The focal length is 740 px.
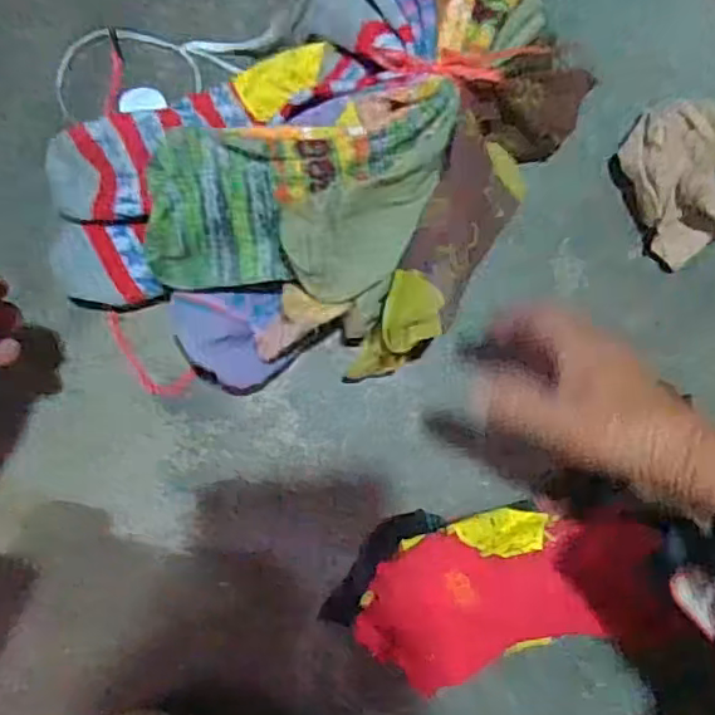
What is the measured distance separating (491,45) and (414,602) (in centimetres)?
33.6

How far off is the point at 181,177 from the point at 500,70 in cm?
19.5

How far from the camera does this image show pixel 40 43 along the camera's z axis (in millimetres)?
516

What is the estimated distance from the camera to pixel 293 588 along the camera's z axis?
0.486 metres

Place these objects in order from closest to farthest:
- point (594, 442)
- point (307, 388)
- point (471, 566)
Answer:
point (594, 442) < point (471, 566) < point (307, 388)

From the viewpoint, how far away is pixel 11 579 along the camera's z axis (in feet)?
1.589

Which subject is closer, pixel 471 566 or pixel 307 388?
pixel 471 566

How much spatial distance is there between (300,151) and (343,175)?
0.028 metres

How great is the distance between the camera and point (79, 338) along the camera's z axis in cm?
48.9

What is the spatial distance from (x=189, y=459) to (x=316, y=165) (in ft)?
0.693

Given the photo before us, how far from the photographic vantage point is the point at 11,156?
1.633 ft

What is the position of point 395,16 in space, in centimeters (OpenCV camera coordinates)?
(2.3, -20.2, 44.7)

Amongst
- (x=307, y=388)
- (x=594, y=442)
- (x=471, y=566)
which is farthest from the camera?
(x=307, y=388)

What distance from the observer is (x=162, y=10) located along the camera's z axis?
0.527 meters

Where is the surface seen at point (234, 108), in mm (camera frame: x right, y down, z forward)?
(-82, -165, 505)

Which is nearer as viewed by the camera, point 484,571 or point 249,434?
point 484,571

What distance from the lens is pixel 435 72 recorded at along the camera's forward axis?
42.8 centimetres

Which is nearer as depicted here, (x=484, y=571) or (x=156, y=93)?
(x=484, y=571)

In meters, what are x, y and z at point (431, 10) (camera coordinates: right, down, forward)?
(0.044, -0.203, 0.441)

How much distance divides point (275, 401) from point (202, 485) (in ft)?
0.244

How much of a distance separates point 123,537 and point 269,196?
242 mm

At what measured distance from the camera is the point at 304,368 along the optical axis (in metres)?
0.493

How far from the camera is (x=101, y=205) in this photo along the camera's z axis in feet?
1.564
